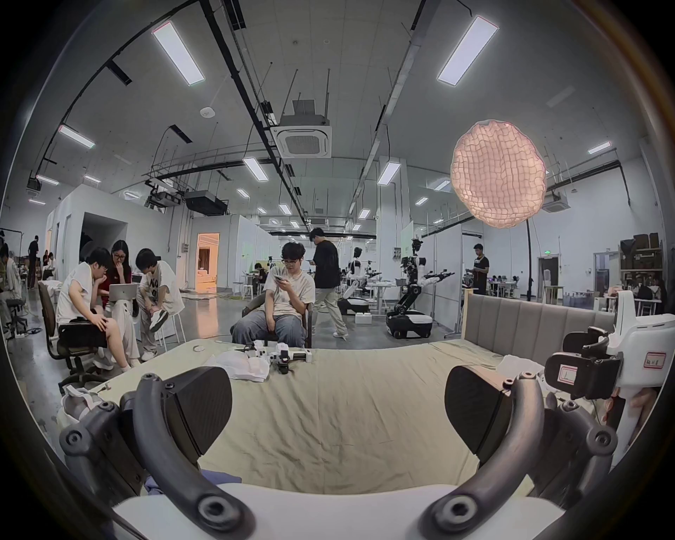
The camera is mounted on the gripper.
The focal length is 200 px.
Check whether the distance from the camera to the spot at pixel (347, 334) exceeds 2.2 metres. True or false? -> True
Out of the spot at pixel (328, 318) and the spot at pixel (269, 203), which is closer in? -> The spot at pixel (328, 318)
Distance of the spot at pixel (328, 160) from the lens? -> About 6.46 metres
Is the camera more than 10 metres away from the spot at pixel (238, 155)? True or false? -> False
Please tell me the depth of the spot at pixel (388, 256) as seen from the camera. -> About 6.22 metres
